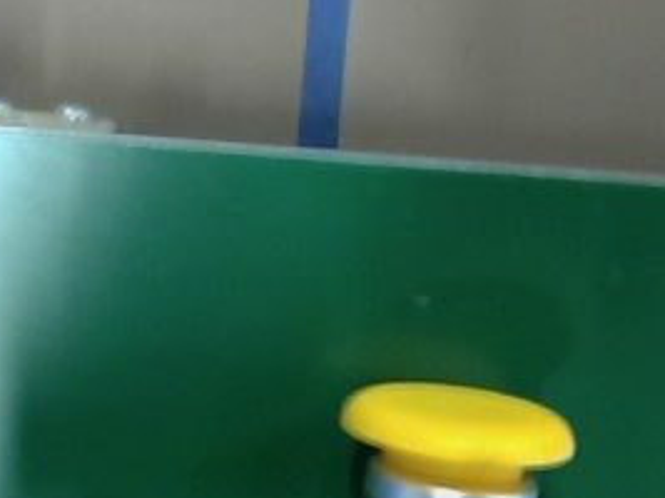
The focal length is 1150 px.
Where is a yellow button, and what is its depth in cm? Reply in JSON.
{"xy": [474, 439], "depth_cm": 21.6}
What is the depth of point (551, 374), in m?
0.236
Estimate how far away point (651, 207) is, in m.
0.233
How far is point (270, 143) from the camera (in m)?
0.306
